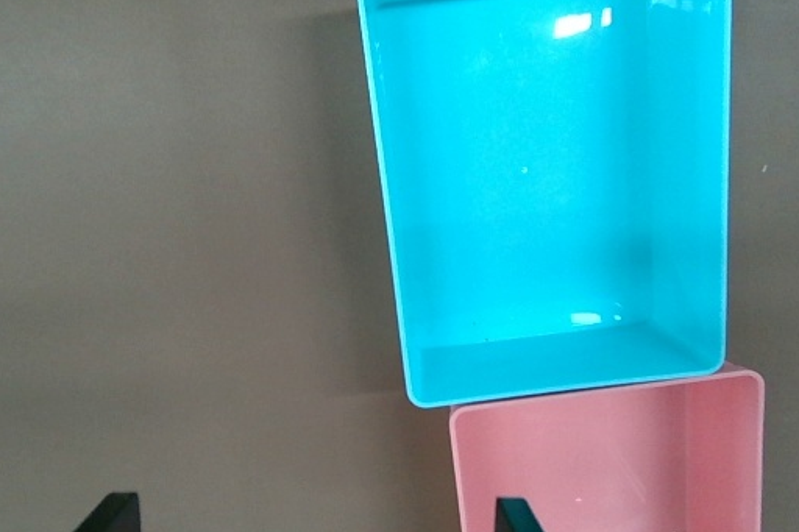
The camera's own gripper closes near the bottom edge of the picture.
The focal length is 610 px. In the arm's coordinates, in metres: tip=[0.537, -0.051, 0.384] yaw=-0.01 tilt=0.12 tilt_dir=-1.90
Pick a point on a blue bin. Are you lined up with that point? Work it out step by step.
Blue bin: at (693, 147)
Going straight down, the gripper lands at: (361, 260)
Error right in the picture: about 0.250 m
Error up in the picture: about 0.099 m
Picture right, in the arm's axes = (cos(yaw), sin(yaw)) = (cos(-0.01), sin(-0.01)) = (1.000, -0.010)
Picture up, in the arm's axes = (-sin(yaw), cos(yaw)) = (0.010, 1.000)
Move = error right * picture right + error up * picture up = 0.250 * (1.000, -0.010) + 0.099 * (0.010, 1.000) = (0.251, 0.097) m
Target = tip + move = (0.537, -0.051) + (0.251, 0.097) = (0.788, 0.046) m
Distance to move = sqrt(0.251^2 + 0.097^2) = 0.269 m
Lined up (within 0.02 m)? 0.269 >= 0.02, so no
